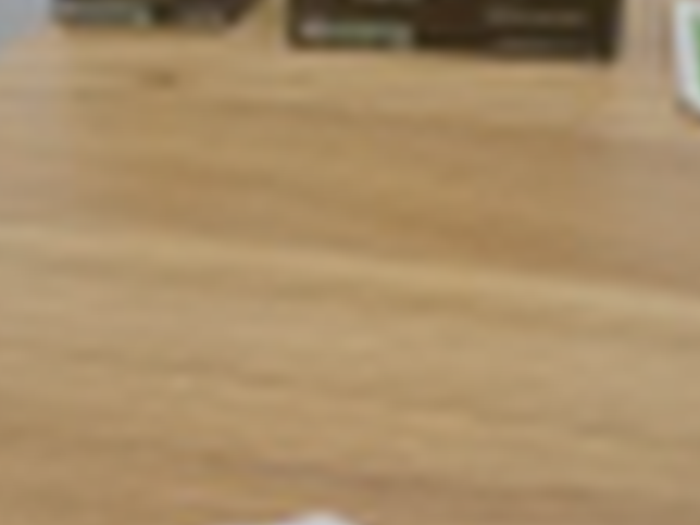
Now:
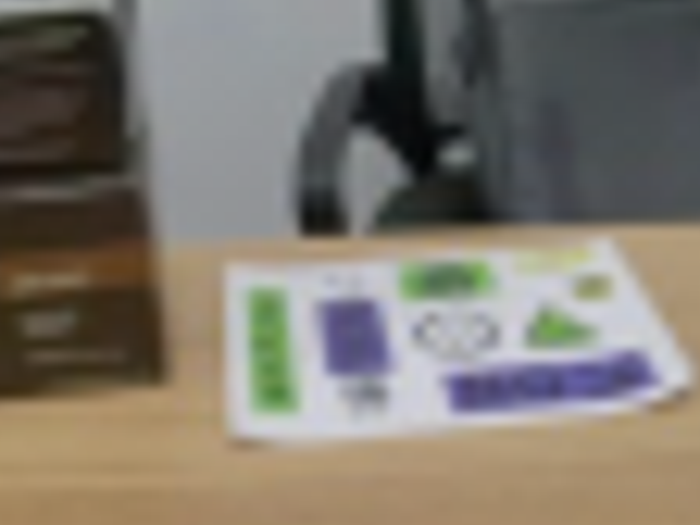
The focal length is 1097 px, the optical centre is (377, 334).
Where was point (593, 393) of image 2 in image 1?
out of view
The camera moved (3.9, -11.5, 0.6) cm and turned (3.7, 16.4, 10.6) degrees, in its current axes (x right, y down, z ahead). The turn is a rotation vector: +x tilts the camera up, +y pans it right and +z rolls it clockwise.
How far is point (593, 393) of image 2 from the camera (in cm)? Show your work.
In image 1: out of view, so can't triangulate
Depth ≈ 46.9 cm
